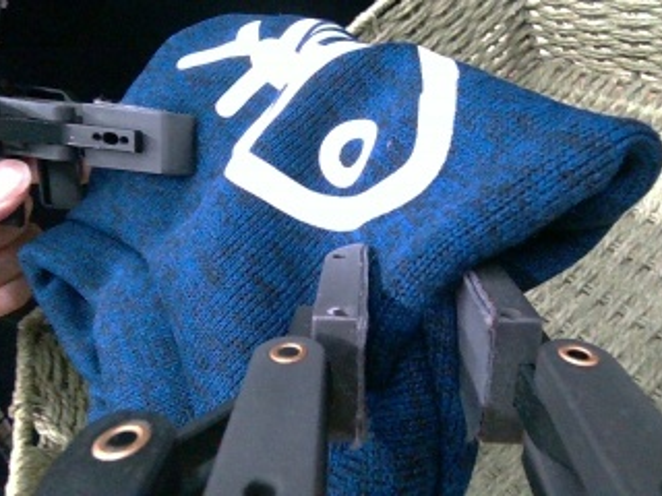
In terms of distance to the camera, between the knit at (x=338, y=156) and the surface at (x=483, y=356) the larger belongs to the knit at (x=338, y=156).
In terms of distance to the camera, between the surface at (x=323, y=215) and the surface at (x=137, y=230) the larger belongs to the surface at (x=137, y=230).
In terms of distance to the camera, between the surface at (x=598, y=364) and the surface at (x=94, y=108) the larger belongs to the surface at (x=94, y=108).
